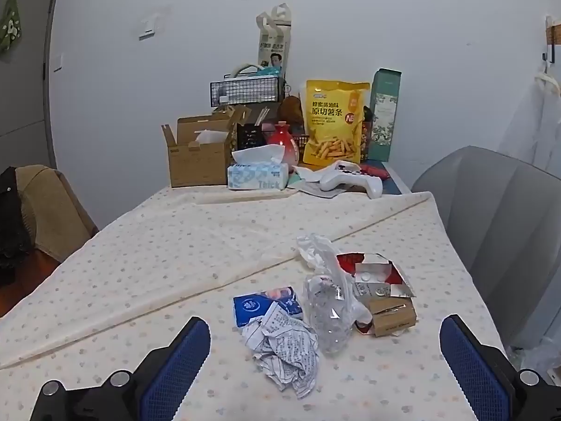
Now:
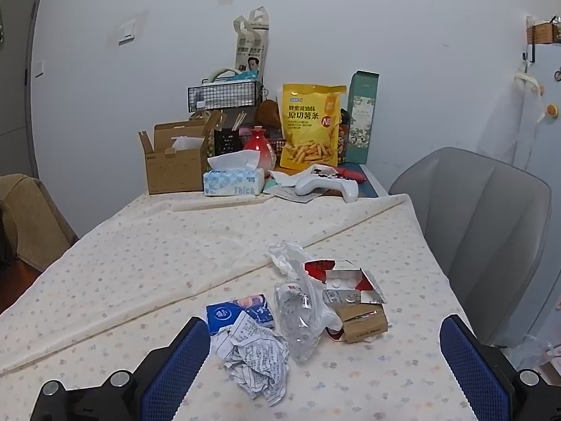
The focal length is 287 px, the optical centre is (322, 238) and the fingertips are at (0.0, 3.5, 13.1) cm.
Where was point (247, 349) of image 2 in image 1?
[278, 340]
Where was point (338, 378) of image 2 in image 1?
[366, 371]
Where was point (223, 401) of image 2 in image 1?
[252, 392]
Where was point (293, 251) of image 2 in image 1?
[322, 244]
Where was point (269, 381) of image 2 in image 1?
[299, 372]
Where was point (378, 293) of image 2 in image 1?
[408, 287]
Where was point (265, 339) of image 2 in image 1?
[297, 330]
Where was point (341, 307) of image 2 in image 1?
[371, 300]
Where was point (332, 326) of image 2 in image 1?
[362, 319]
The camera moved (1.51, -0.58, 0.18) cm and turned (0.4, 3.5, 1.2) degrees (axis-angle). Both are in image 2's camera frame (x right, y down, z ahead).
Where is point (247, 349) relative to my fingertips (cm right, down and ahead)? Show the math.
Match in image 1: (278, 340)
Lens distortion: too large to triangulate
Depth ≈ 23.1 cm
Right of the camera ≈ -6.6 cm
Down from the camera ≈ 9.7 cm
From the fingertips = (right, down, depth) − fingertips = (-6.6, 9.7, 23.1) − (0.0, 3.5, 13.1) = (-6.6, 6.2, 10.0) cm
Between the fingers? no
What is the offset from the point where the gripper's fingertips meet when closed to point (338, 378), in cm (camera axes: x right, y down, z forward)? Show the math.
Match in image 1: (366, 371)
Lens distortion: too large to triangulate
Depth ≈ 26.4 cm
Right of the camera ≈ 1.6 cm
Down from the camera ≈ 14.1 cm
From the fingertips = (right, down, depth) − fingertips = (1.6, 14.1, 26.4) − (0.0, 3.5, 13.1) = (1.6, 10.6, 13.3) cm
Between the fingers? no
